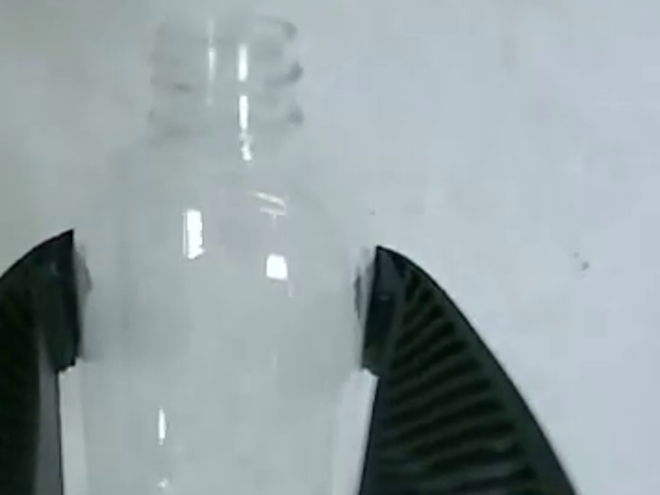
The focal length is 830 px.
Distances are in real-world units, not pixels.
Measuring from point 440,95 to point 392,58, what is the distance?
1.4 centimetres

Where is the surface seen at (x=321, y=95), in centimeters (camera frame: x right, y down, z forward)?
(-0.2, -3.5, 18.9)

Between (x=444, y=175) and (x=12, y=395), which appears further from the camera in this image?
(x=444, y=175)

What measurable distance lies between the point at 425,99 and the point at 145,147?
0.214 feet

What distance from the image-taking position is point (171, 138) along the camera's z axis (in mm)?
182

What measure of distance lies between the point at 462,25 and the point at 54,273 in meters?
0.112

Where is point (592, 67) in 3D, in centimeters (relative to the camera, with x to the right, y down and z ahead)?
(6.0, -4.2, 20.0)

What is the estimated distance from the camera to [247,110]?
185mm

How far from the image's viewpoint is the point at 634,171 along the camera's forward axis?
0.209 meters

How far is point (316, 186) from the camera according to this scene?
194 millimetres

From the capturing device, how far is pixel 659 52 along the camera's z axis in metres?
0.202

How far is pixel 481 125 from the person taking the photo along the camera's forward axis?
19.8 cm

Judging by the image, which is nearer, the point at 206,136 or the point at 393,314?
the point at 393,314

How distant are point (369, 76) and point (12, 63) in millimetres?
80

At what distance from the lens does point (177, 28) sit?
0.587 feet

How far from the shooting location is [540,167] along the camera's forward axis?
0.204 meters

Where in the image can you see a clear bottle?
(219, 165)
